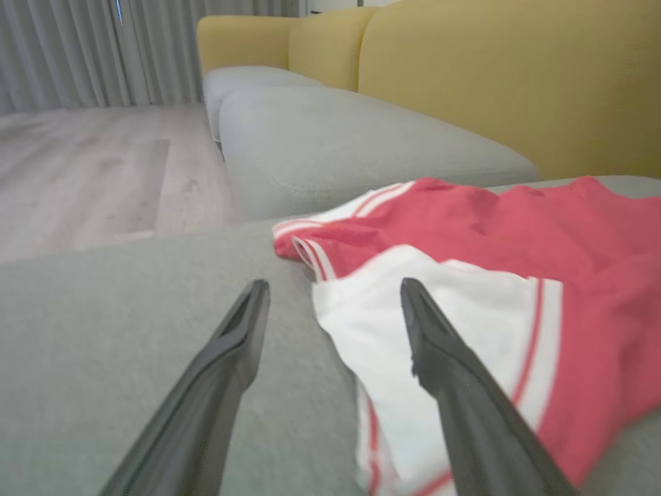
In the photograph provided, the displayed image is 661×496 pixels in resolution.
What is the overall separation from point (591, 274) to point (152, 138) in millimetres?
2310

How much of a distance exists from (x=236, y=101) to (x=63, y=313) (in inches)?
42.85

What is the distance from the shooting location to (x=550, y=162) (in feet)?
2.259

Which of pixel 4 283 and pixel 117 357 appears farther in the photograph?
pixel 4 283

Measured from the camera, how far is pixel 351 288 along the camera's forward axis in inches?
7.94

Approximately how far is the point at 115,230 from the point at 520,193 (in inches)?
44.89

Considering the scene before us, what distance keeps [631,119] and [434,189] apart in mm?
566

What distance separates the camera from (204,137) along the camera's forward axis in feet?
6.806

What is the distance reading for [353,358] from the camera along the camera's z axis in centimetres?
16.3

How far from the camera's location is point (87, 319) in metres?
0.201

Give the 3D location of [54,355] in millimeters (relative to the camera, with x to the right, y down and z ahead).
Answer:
(-150, 58, 176)

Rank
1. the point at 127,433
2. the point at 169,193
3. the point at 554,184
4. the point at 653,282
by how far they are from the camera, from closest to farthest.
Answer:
the point at 127,433, the point at 653,282, the point at 554,184, the point at 169,193

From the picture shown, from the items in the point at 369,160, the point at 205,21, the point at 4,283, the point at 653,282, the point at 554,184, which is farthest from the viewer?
the point at 205,21

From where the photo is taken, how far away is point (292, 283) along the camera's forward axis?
0.755ft

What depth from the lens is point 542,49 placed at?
678mm

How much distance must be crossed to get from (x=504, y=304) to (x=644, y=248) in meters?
0.191

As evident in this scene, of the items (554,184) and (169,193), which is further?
(169,193)

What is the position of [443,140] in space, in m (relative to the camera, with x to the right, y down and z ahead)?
(0.226, -0.217, 0.682)

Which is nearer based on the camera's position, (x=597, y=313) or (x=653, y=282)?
(x=597, y=313)

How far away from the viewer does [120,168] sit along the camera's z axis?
5.162 feet

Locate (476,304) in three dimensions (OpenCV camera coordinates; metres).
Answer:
(0.079, 0.031, 0.180)

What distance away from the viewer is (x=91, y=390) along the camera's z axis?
15.7 cm

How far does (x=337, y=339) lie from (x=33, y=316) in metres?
0.194
